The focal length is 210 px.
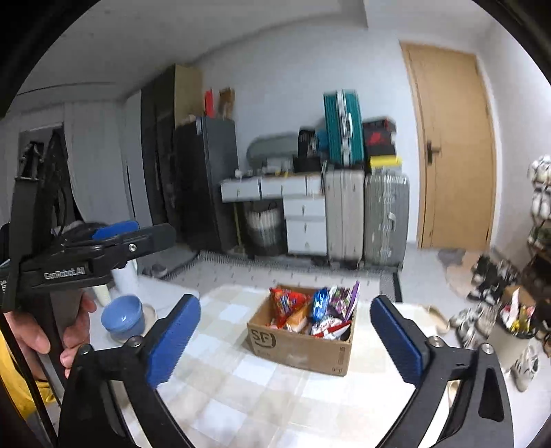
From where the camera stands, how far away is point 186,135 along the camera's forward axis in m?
1.99

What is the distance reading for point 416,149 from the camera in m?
1.79

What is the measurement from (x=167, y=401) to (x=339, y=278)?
1.66 meters

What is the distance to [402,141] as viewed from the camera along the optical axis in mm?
1822

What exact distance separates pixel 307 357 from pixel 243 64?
119.51 inches

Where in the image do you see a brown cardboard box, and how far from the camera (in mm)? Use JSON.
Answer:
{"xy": [303, 348], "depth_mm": 375}

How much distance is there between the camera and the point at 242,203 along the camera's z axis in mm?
2250

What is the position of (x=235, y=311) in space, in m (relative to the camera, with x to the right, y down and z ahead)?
(-0.153, 0.230, 0.621)

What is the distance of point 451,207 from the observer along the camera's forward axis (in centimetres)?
181.6

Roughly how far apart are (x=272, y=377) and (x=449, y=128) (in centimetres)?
262.0

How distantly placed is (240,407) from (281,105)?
8.429 feet

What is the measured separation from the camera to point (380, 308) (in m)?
0.10

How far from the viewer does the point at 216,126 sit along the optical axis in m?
2.00

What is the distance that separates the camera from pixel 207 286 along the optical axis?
1763 millimetres

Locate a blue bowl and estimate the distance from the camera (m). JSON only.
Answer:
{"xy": [122, 315], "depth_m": 0.561}

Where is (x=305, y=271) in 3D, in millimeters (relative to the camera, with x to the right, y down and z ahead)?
(200, 308, 1946)

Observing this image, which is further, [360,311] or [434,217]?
[434,217]

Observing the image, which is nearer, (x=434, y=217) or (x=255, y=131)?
(x=434, y=217)

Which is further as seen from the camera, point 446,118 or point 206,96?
point 206,96

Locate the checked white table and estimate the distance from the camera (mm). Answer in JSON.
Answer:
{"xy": [241, 386], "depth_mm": 358}

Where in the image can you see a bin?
(510, 341)
